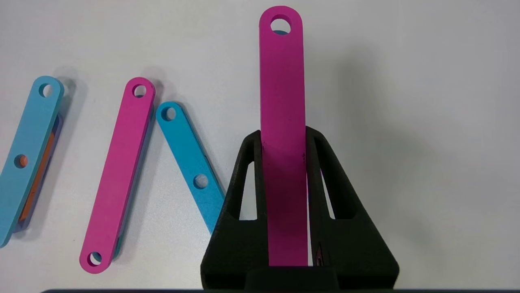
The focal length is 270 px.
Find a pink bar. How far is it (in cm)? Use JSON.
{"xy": [282, 82], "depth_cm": 12.2}
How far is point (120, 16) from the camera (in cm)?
19.3
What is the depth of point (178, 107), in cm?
17.8
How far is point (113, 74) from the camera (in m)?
0.189
